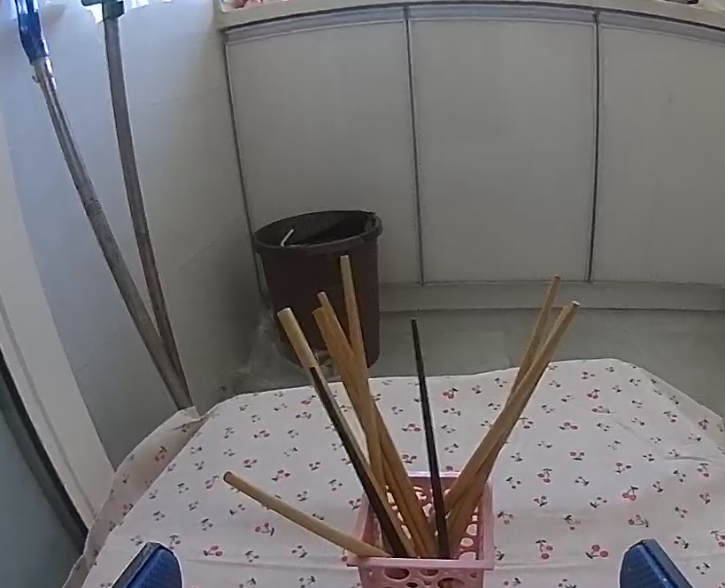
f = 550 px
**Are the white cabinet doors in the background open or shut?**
Shut

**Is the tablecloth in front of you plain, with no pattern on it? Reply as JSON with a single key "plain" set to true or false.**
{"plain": false}

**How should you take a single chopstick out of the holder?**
Grip its upper end and lift gently.

**In this image, is the dark waste bin at (323,277) over 2 meters away from the camera? Yes or no?**
No.

**I need to know which of the surface at (620,412) and the surface at (174,58) is farther from the camera.**
The surface at (174,58).

